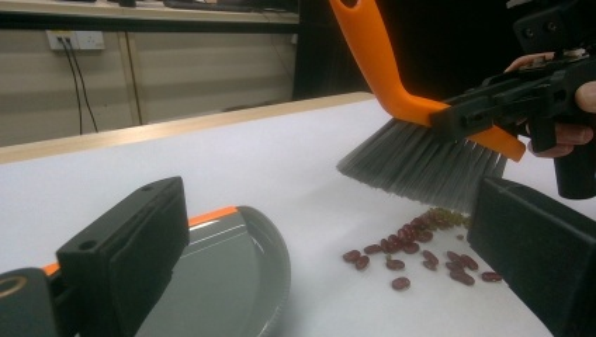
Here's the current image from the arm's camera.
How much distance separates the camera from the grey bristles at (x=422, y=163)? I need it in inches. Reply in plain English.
That's 9.1 inches.
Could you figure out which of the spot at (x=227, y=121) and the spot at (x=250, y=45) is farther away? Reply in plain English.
The spot at (x=250, y=45) is deeper.
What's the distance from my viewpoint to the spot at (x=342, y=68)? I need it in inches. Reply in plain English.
I'd estimate 59.5 inches.
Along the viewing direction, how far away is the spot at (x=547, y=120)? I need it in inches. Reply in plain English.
Somewhere near 8.0 inches.
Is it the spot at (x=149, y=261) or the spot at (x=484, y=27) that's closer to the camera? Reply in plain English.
Going with the spot at (x=149, y=261).
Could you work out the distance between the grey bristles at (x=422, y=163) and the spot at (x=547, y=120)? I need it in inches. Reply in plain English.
Roughly 3.3 inches in a straight line.
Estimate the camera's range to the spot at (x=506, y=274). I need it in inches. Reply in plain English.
Depth: 3.1 inches.
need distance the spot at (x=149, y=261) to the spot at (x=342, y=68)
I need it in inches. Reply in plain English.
Roughly 61.2 inches in a straight line.
